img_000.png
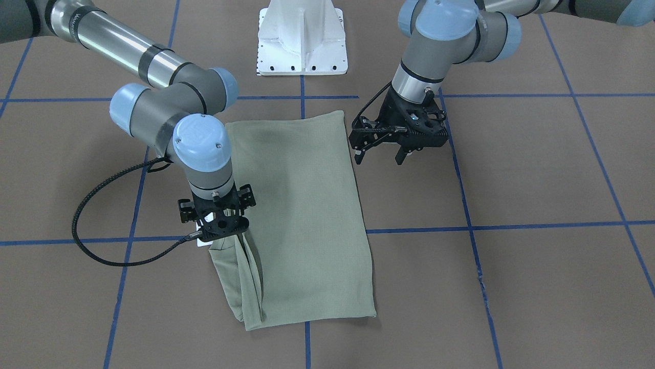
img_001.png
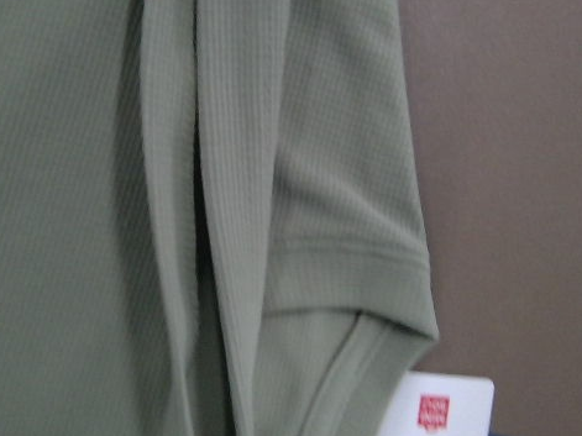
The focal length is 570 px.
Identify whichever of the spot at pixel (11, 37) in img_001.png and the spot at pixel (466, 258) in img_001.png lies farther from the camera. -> the spot at pixel (466, 258) in img_001.png
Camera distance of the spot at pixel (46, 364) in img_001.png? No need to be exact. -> 7 inches
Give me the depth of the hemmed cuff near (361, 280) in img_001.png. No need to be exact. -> 7 inches
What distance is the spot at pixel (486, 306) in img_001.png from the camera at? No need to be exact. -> 8 inches
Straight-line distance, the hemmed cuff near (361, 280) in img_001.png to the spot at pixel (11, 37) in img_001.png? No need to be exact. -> 5 inches
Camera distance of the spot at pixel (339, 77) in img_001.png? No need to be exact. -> 7 inches
